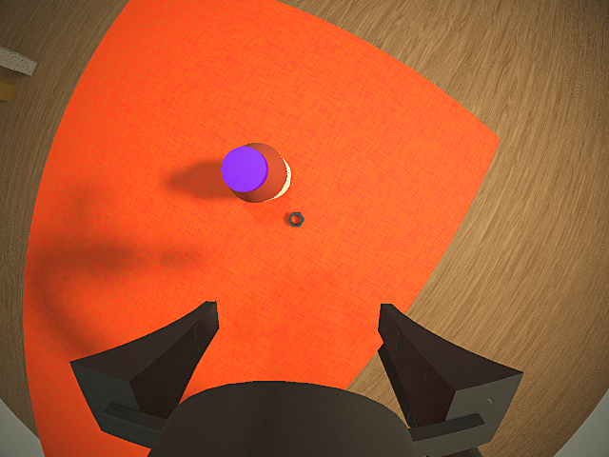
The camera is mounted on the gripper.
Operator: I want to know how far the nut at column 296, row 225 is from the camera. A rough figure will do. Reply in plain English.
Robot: Somewhere near 12 in.
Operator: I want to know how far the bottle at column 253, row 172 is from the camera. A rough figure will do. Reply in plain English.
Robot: Somewhere near 7 in.
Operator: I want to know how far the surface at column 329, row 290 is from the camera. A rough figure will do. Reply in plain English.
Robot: Somewhere near 13 in.
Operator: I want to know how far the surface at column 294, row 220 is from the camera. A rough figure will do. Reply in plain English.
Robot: Somewhere near 13 in.
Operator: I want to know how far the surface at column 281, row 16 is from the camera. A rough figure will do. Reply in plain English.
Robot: Somewhere near 11 in.
